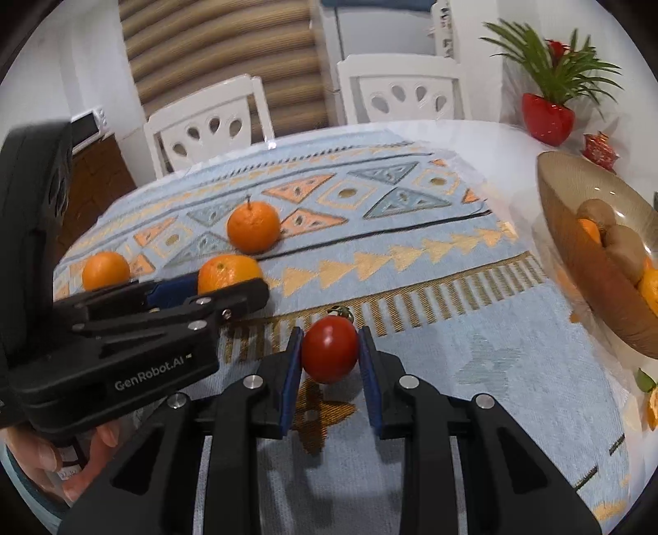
width of the red tomato located at (330, 346):
2.5 cm
estimated depth of the red tomato located at (330, 346):
10.3 cm
